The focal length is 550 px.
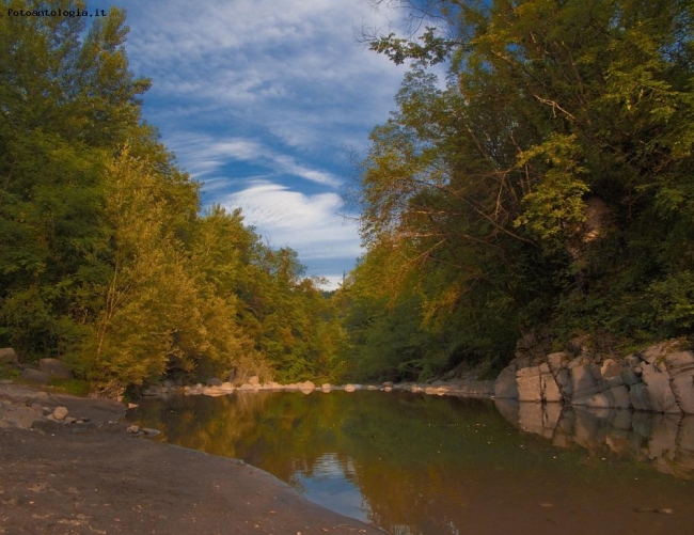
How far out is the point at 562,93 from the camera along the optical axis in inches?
711

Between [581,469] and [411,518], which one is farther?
[581,469]

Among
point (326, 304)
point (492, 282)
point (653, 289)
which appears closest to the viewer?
point (653, 289)

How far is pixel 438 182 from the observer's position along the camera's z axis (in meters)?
20.5

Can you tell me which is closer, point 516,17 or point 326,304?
point 516,17

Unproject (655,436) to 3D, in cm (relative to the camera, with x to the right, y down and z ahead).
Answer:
(665, 364, 1191)

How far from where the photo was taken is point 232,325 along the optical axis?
1721 inches

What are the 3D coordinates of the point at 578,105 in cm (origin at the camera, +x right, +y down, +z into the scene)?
(744, -522, 1777)

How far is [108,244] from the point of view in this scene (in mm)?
21172

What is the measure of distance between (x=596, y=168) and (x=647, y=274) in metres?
3.99

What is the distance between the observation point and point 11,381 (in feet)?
51.1

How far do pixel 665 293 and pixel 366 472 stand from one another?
36.0 ft

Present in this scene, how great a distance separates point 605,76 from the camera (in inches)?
614

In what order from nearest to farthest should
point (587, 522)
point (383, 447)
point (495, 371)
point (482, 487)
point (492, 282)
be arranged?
point (587, 522) → point (482, 487) → point (383, 447) → point (492, 282) → point (495, 371)

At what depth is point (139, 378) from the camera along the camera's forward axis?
20.7 m

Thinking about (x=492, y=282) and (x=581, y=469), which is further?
(x=492, y=282)

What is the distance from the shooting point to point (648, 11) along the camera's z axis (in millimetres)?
16266

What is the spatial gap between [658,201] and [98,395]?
19070mm

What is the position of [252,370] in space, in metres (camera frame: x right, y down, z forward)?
(-7.78, 8.44, 45.47)

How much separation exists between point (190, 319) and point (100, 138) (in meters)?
10.9

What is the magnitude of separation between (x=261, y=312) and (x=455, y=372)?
27.5m

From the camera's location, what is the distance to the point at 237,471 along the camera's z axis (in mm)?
9000

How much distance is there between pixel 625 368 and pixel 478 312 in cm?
889
